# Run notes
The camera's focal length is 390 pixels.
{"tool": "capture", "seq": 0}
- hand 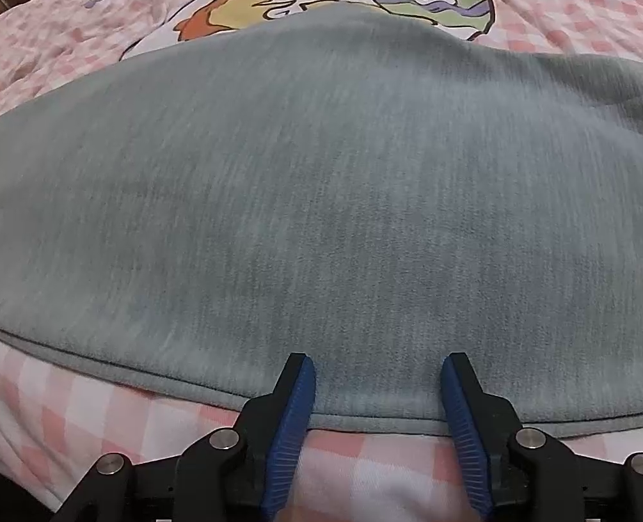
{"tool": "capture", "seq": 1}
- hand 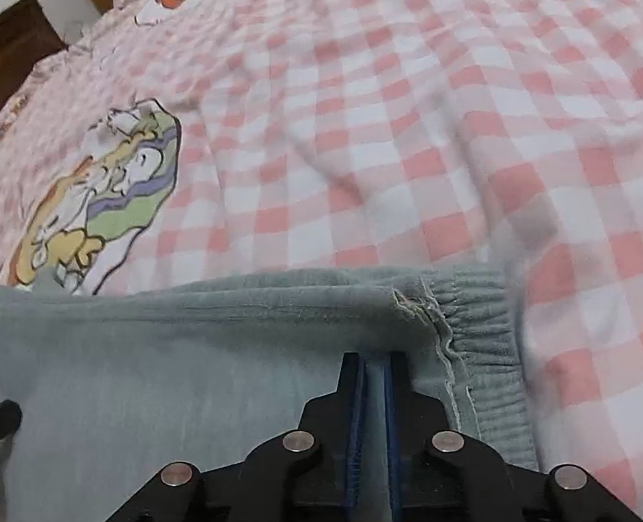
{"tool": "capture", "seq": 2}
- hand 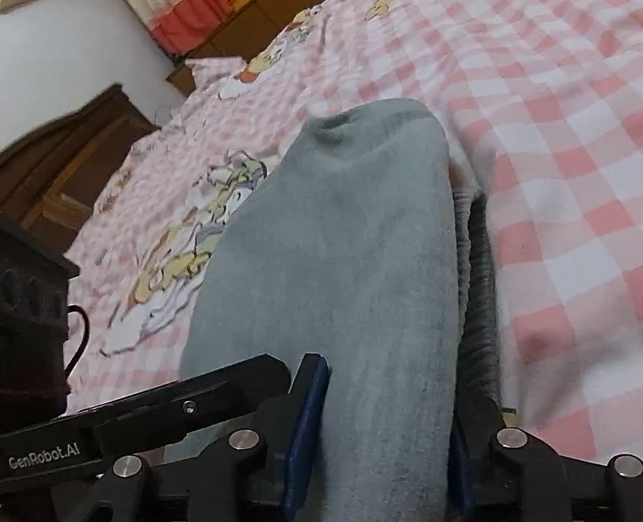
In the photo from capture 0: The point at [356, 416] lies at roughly 10.4 cm from the camera.
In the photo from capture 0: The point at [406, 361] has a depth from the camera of 10.7 cm.
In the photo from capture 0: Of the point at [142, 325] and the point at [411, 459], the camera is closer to the point at [411, 459].
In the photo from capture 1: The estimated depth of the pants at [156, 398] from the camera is 13.4 cm.
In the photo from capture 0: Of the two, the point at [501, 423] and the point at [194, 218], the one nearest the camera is the point at [501, 423].
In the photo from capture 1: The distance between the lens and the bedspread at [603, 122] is 12.6 cm.
